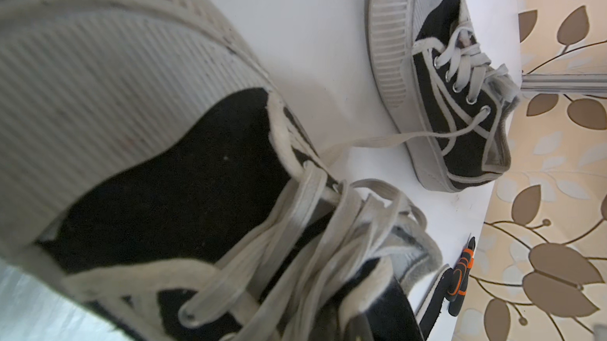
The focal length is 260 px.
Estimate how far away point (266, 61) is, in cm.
13.2
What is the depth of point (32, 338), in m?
0.090
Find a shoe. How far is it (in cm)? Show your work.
Location: (440, 86)
Edges: (377, 85), (476, 40)
Apparent size = sqrt((476 - 377)^2 + (85 - 40)^2) = 109 px
Actual size ≈ 8.8 cm
Distance = focal length * actual size / apparent size = 260 * 8.8 / 109 = 21.0 cm
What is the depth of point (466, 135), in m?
0.221
